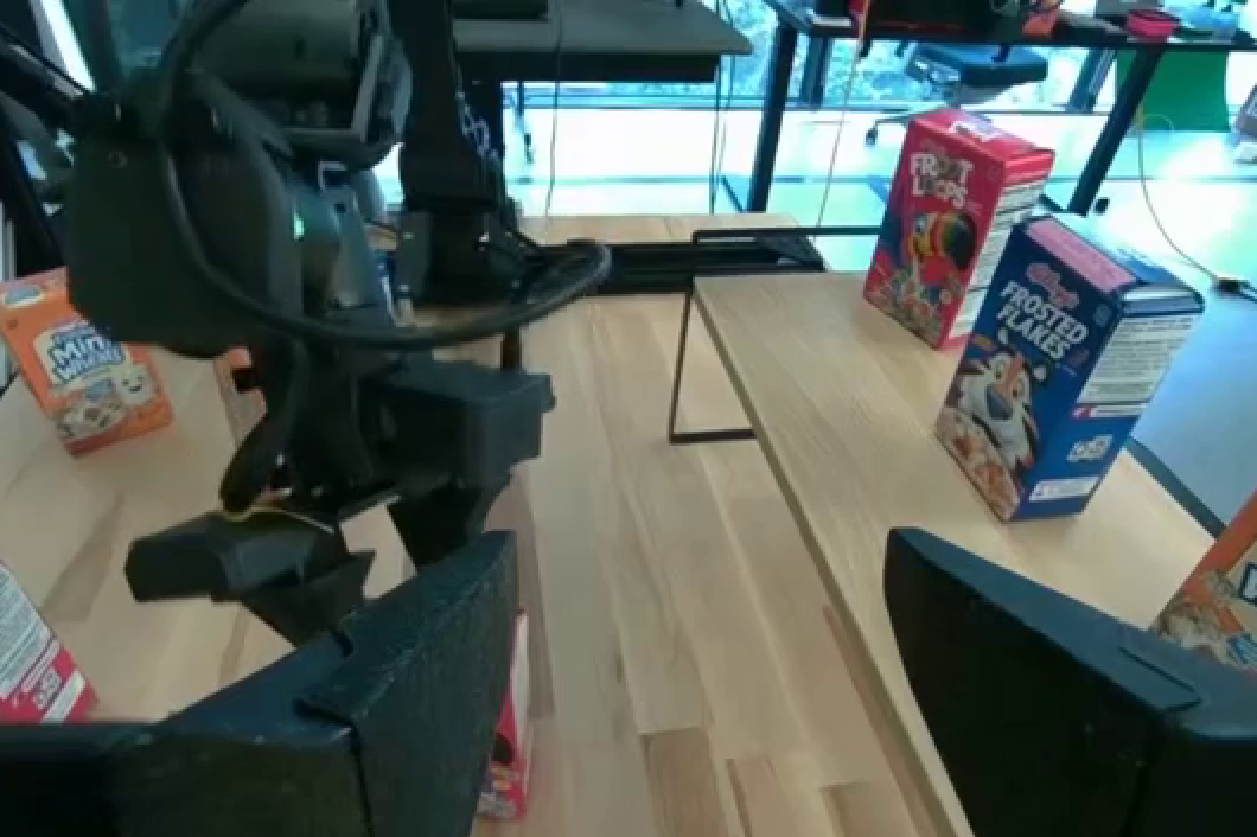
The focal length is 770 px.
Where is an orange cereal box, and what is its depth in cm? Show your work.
Position in the image: (88, 375)
Opposite edges: (40, 275), (121, 436)
Size in pixels = sqrt((121 - 40)^2 + (436 - 275)^2) = 180 px
Actual size: about 12.5 cm
Depth = focal length * actual size / size in pixels = 770 * 12.5 / 180 = 53.5 cm
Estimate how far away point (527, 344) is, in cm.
71.3
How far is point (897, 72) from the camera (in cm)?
331.3
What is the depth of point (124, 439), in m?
0.58
